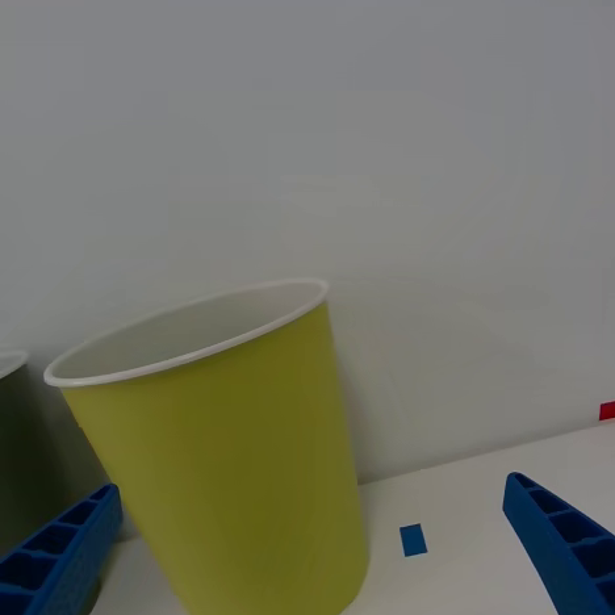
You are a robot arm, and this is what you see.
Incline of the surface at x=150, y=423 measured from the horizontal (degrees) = 81
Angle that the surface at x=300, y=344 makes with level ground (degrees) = 81
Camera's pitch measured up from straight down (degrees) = 78
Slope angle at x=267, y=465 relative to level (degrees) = 83
